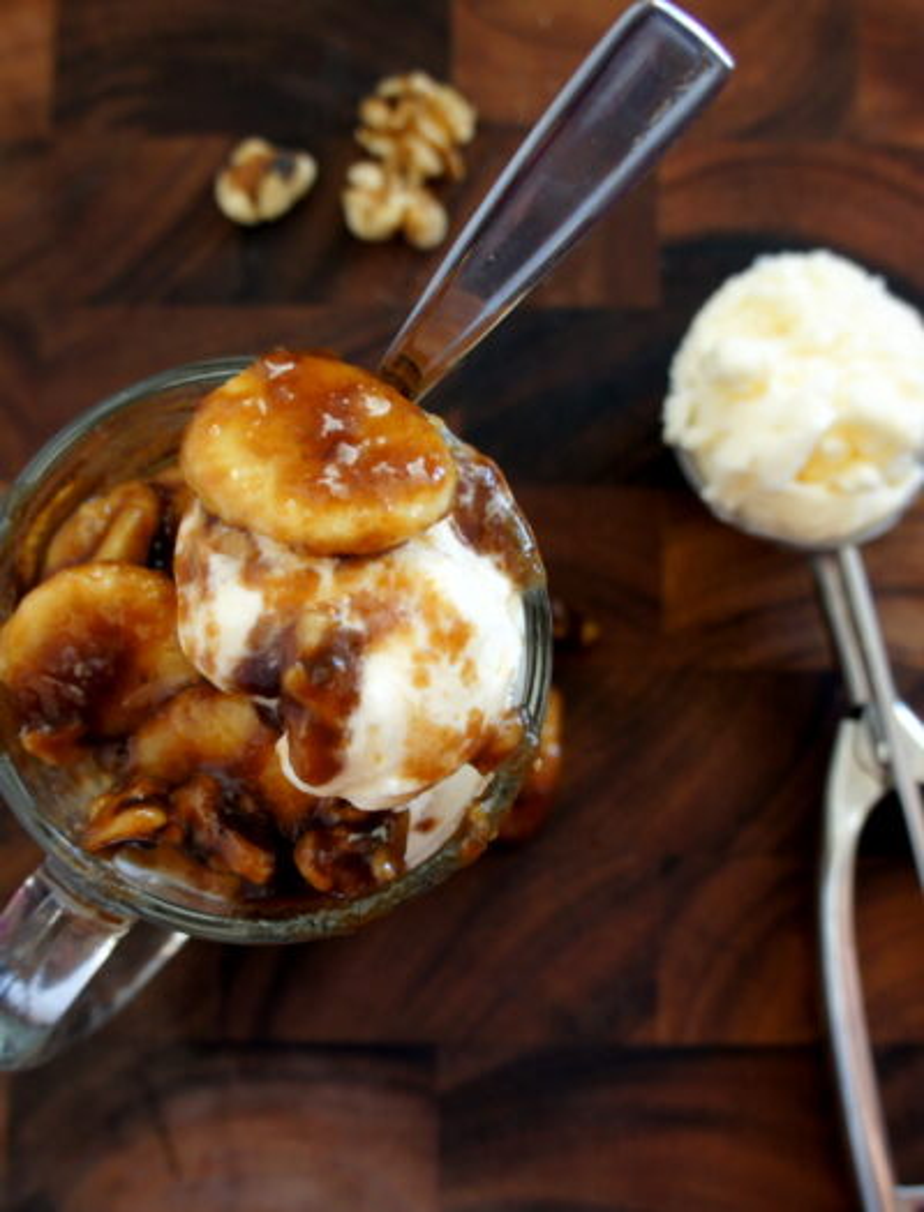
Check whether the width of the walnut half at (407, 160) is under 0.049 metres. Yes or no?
Yes

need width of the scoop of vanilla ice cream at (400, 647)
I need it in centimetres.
Just about 5.0 centimetres.

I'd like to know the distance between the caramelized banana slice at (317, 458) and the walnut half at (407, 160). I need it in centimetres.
About 12.5 centimetres.

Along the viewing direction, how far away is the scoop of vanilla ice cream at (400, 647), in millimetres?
The camera is 294 millimetres from the scoop of vanilla ice cream at (400, 647).

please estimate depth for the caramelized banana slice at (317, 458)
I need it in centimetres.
The camera is 29.1 centimetres from the caramelized banana slice at (317, 458).

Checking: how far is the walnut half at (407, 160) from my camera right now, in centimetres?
It's about 39.9 centimetres away.

